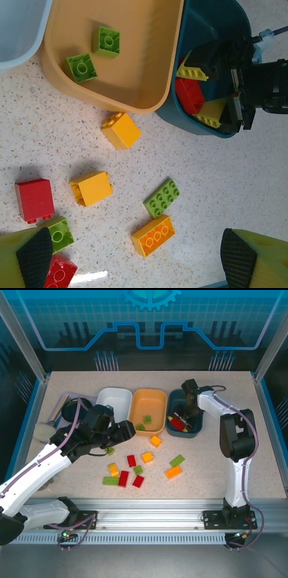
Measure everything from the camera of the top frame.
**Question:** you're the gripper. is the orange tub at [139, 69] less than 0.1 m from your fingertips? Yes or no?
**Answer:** No.

